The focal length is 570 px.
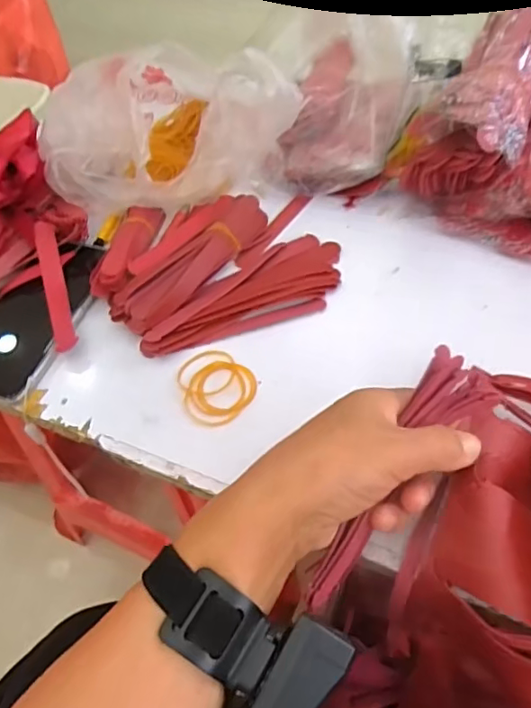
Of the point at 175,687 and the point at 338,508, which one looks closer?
the point at 175,687

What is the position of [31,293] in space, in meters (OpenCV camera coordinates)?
(-0.210, -0.055, 0.510)

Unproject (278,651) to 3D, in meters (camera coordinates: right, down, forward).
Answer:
(0.006, 0.139, 0.266)

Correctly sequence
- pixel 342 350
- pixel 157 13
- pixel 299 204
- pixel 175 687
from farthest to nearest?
pixel 157 13, pixel 299 204, pixel 342 350, pixel 175 687

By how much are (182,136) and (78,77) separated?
0.386 feet

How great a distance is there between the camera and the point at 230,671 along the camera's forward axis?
26.2cm

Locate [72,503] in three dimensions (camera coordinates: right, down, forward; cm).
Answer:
(-24.7, 19.0, 72.6)

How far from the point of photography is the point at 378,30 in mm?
472

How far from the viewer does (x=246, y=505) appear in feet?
0.901

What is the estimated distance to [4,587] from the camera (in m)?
0.844

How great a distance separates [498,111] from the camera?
0.433 meters

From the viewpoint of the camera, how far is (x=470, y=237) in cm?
48.4

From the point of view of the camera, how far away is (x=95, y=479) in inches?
34.56

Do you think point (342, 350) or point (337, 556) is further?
point (342, 350)

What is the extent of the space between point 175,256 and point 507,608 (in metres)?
0.345

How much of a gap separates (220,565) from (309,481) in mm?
57

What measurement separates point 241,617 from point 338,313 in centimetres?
26.2

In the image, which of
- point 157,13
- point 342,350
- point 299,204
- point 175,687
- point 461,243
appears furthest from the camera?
point 157,13

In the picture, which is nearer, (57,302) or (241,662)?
(241,662)

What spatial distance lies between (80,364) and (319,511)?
255 mm

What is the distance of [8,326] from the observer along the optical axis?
1.585 feet

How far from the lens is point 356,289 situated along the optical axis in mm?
470

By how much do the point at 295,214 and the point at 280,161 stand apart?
0.174 feet
